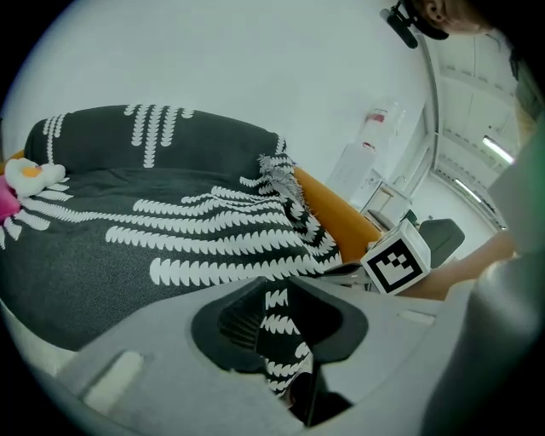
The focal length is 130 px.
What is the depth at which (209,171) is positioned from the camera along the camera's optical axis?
511 mm

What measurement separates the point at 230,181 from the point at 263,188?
0.509ft

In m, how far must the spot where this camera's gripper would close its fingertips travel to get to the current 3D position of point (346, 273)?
0.15

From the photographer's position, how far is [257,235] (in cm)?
27.1

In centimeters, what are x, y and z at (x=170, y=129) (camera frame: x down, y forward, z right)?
(-33.6, 36.6, -40.0)

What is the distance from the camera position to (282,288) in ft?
0.73

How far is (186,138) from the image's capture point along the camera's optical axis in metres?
0.41

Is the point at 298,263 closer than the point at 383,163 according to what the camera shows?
Yes

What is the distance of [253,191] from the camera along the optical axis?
59.0 centimetres

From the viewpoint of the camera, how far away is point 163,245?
0.643ft

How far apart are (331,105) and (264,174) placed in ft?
2.16

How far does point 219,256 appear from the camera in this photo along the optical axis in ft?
0.78

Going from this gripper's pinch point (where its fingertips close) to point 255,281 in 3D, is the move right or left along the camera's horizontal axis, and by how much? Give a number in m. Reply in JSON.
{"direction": "left", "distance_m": 0.022}

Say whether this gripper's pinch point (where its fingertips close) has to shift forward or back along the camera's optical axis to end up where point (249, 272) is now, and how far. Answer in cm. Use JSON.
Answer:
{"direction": "forward", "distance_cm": 12.5}

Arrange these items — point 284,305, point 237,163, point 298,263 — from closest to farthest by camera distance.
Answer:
point 284,305
point 298,263
point 237,163

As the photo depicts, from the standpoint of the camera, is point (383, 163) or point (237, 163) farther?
point (383, 163)

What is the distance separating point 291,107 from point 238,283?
80.4 cm

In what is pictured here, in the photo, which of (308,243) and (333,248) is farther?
(308,243)

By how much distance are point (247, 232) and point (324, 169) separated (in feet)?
2.99

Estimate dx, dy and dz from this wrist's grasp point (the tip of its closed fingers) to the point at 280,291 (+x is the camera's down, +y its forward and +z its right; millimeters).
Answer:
(90, 110, 5)

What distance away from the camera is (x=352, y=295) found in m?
0.07

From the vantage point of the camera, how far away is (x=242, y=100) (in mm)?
467

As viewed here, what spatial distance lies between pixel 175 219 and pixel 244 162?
40.4cm

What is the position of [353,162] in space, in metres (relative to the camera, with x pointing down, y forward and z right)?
(-0.395, 0.831, 0.598)

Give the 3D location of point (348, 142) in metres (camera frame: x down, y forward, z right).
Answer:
(-0.574, 0.856, 0.595)

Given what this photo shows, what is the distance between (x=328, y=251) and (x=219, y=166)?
21.26 inches

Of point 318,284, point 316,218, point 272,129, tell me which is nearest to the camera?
point 318,284
